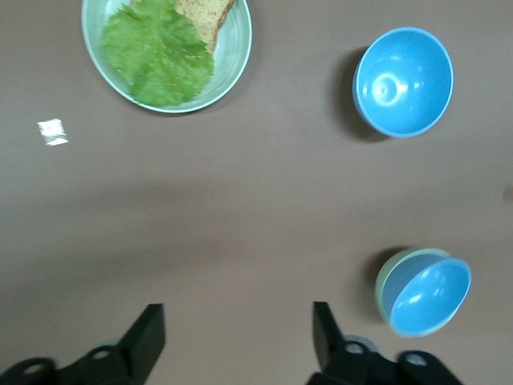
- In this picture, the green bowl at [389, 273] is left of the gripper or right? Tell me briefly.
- Going by the photo, right.
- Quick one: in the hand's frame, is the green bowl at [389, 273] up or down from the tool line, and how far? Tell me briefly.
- Move 7.6 cm down.
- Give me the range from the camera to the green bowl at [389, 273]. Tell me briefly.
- 45.1 cm or so.
